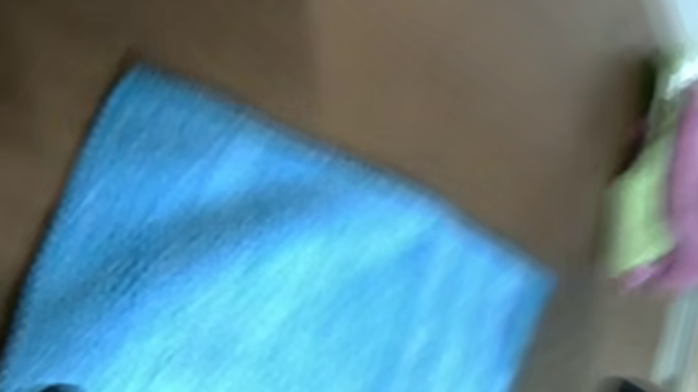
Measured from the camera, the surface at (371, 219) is 10.2 inches away.
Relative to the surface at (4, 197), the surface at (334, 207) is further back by 3.8 inches.
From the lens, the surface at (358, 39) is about 9.3 inches away.
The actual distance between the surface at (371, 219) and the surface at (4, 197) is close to 5.9 inches.
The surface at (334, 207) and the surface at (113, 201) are 3.8 inches apart.
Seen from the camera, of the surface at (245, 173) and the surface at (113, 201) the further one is the surface at (245, 173).
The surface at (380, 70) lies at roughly 9.8 inches from the camera.
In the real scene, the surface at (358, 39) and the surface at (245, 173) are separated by 2.9 inches, point to point.
